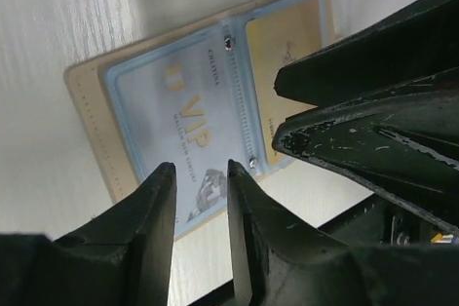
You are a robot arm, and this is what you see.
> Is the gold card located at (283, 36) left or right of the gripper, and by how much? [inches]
Looks like 1.8 inches to the right.
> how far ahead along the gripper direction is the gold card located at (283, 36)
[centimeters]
9.1 centimeters forward.
